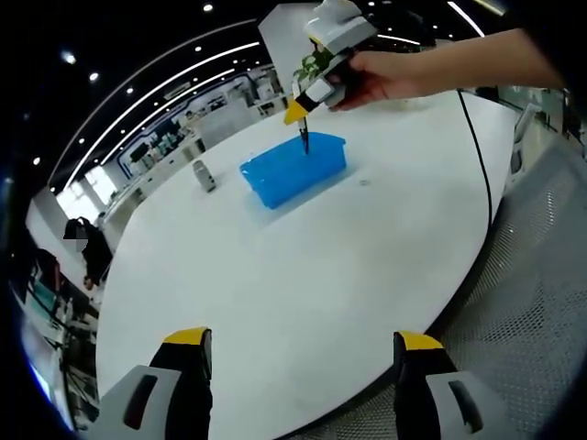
The photo places point column 369, row 339 at a depth of 0.140 m.
Point column 407, row 154 is at a depth of 0.302 m.
Point column 282, row 319 sits 0.176 m from the camera.
From the viewpoint of this photo, point column 403, row 247 is 0.187 m away.
The estimated depth of point column 232, row 81 from the camera is 3.629 m.
Point column 207, row 228 is at a depth of 0.330 m.
Point column 356, row 113 lies at roughly 0.565 m from the camera.
